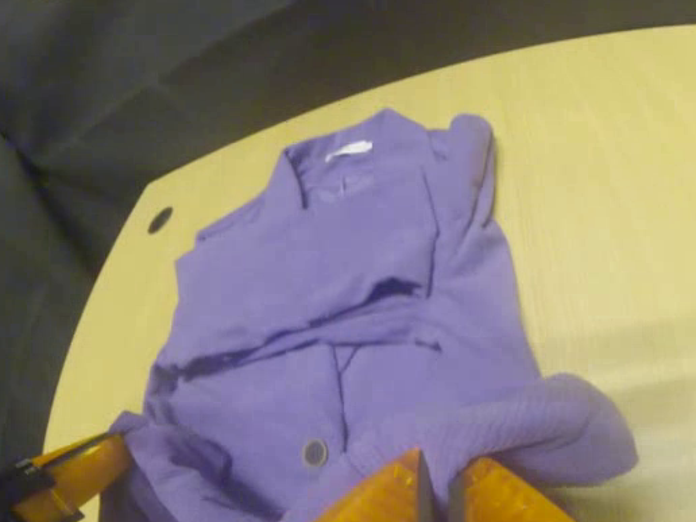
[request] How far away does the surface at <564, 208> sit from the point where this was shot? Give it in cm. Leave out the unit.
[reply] 29.0
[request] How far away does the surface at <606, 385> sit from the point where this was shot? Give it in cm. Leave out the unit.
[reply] 20.0
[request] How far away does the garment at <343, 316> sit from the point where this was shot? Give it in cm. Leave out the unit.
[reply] 29.0
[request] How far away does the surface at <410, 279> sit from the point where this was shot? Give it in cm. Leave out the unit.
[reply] 27.0
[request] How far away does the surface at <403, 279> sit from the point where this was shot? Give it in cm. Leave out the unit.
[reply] 27.2
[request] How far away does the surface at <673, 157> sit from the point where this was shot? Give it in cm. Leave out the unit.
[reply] 26.4
